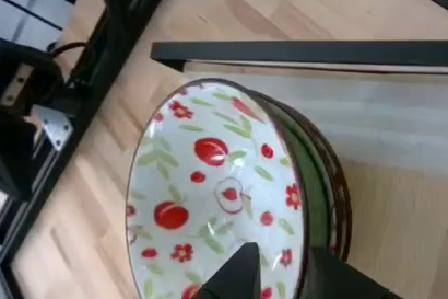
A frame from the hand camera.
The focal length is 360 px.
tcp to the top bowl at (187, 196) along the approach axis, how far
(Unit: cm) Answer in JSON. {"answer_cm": 9.5}
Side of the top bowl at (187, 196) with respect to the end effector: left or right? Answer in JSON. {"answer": "left"}
